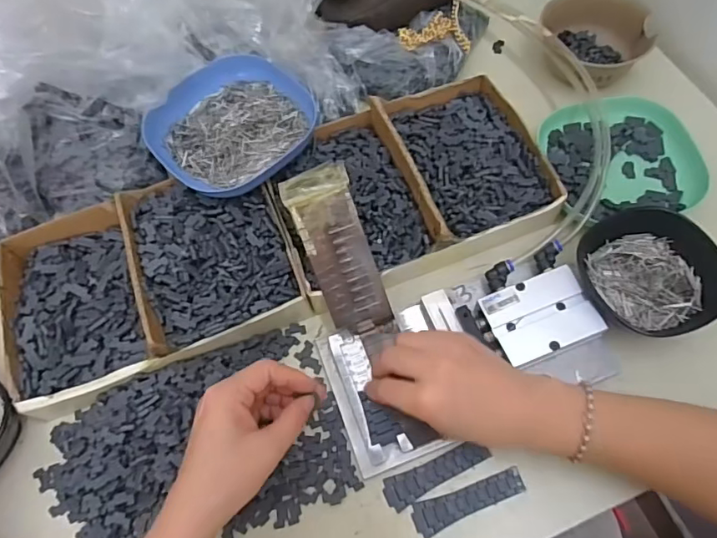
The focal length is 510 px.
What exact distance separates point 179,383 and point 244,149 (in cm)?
21.7

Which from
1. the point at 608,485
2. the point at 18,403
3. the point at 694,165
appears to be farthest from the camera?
the point at 694,165

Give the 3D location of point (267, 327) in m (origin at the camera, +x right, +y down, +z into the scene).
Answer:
(-0.079, 0.051, 0.447)

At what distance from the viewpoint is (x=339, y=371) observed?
41.2 cm

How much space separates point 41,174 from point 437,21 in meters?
0.427

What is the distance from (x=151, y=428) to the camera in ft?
1.294

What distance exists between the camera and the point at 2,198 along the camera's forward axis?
49.1 cm

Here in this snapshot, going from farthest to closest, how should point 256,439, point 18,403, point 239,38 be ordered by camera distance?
point 239,38 → point 18,403 → point 256,439

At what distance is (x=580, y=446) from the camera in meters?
0.320

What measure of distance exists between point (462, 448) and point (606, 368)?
132mm

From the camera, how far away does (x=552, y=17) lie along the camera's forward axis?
1.768 ft

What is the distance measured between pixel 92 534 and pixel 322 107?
403 mm

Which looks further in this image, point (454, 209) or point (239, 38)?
point (239, 38)

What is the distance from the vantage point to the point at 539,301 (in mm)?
404

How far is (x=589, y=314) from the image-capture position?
15.69 inches

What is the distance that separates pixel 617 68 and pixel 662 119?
0.218ft

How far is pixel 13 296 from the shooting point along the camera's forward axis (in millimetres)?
449

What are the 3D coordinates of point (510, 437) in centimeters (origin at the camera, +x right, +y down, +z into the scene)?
(10.2, 11.3, 34.0)

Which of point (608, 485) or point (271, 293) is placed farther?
point (271, 293)

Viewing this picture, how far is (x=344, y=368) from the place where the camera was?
1.350ft

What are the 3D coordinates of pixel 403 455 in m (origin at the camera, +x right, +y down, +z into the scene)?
(0.034, 0.140, 0.383)

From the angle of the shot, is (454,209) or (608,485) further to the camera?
(454,209)

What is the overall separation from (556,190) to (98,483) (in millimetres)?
439
